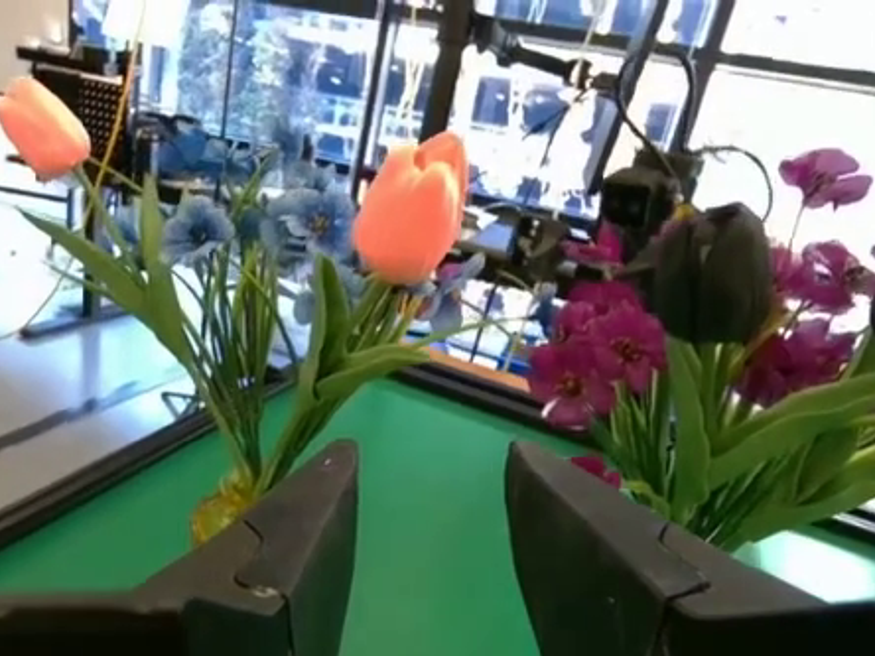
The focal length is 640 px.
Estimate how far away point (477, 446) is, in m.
0.700
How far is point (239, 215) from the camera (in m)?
0.337
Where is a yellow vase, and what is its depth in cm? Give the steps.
Pixel: (223, 501)
Opposite edges: (192, 537), (246, 483)
Size in pixels = √((246 − 192)² + (537 − 483)²) = 76 px
Physical size ≈ 4.6 cm
Depth = focal length × physical size / size in pixels = 640 × 4.6 / 76 = 38.7 cm
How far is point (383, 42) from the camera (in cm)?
336.4
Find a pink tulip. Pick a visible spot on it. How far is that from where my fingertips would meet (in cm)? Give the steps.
Where the fingertips would meet: pixel (431, 472), depth ≈ 11.0 cm
Pink tulip: pixel (40, 125), depth ≈ 30.2 cm
Forward = object depth − fingertip depth = 30.2 − 11.0 = 19.2 cm
Right of the fingertips ≈ -16.8 cm
Down from the fingertips ≈ -13.1 cm
Total distance = √(forward² + right² + down²) = √(19.2² + (-16.8)² + (-13.1)²) = 28.7 cm
